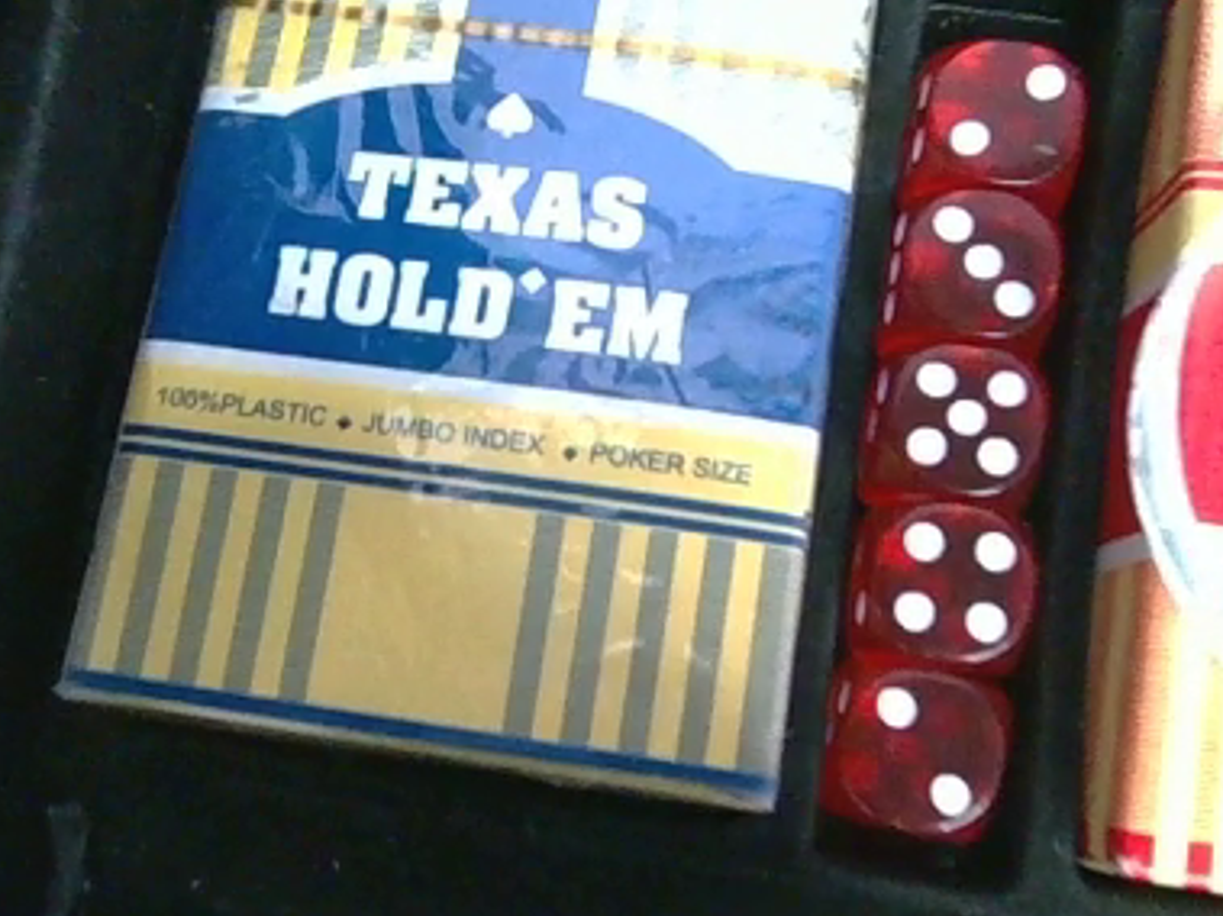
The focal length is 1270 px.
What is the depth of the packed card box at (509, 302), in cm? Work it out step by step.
Real size ≈ 6.3 cm
Endpoints: (170, 247), (826, 355)
Size in the image = √((826 - 170)² + (355 - 247)²) = 665 px
Distance = focal length · real size / size in the image = 1270 · 6.3 / 665 = 12.0 cm
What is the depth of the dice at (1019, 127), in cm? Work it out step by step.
Real size ≈ 1.6 cm
Endpoints: (914, 123), (1082, 130)
Size in the image = √((1082 - 914)² + (130 - 123)²) = 168 px
Distance = focal length · real size / size in the image = 1270 · 1.6 / 168 = 12.1 cm
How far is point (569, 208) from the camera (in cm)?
11.9
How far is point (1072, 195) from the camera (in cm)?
13.1
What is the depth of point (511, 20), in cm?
12.3
